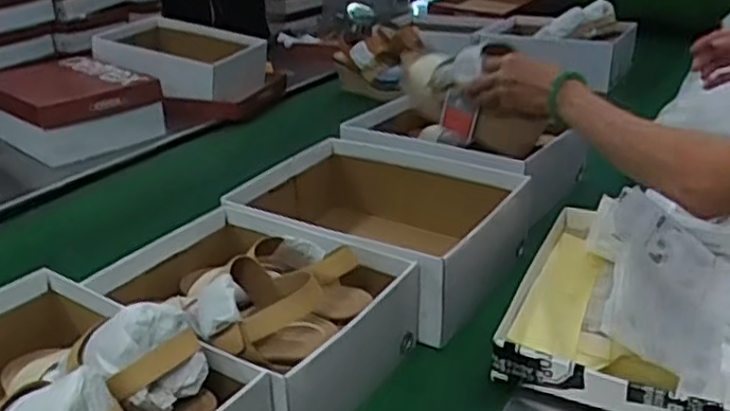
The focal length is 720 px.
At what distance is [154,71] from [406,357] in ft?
3.574

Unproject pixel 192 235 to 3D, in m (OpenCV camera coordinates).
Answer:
(-0.207, 0.036, 0.849)

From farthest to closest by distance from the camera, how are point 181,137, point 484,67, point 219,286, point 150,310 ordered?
1. point 181,137
2. point 484,67
3. point 219,286
4. point 150,310

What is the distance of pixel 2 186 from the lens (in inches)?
80.34

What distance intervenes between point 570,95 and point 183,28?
1256mm

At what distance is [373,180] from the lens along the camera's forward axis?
3.377 ft

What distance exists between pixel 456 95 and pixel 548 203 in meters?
0.260

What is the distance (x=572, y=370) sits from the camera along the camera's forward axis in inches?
25.02

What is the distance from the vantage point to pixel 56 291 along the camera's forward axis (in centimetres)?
71.2

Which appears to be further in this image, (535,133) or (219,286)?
(535,133)

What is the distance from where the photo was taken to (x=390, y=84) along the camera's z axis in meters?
1.622

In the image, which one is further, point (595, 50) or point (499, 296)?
point (595, 50)

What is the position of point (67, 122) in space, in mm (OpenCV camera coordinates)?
(-536, -150, 1265)

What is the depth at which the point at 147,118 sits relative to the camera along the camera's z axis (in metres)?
1.372

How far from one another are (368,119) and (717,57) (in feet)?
1.612

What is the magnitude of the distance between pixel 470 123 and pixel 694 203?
38.1 cm

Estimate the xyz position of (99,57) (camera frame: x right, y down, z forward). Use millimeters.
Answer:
(-601, -334, 1594)

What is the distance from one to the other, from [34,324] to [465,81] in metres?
0.611

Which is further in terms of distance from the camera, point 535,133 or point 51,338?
point 535,133

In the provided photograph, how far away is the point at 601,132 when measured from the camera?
770mm

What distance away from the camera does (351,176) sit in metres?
1.041

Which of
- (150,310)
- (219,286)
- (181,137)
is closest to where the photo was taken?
(150,310)

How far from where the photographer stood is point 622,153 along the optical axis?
0.739 metres
